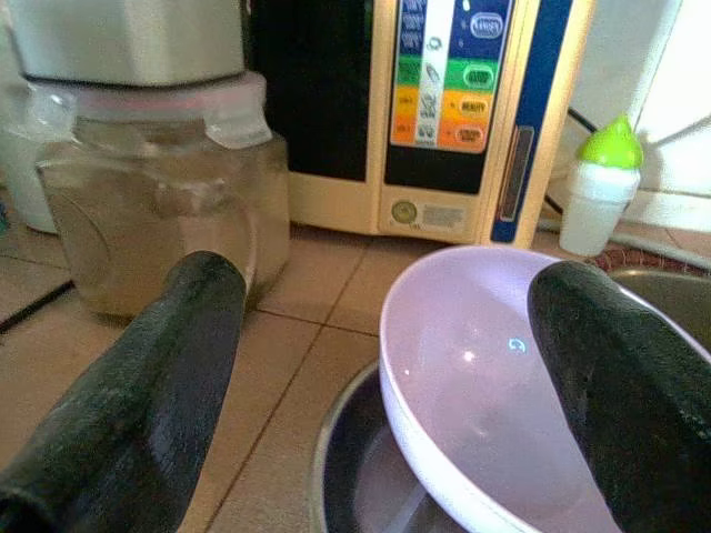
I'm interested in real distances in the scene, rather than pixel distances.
[request] Work out how far the spot at pixel (663, 70) is from the spot at pixel (291, 39).
[reply] About 335mm.
[request] What is the distance between the camera and the spot at pixel (691, 373)?
[reply] About 62mm.
[request] Looking at this photo, what's the depth of the spot at pixel (23, 212)?
[reply] About 380mm.
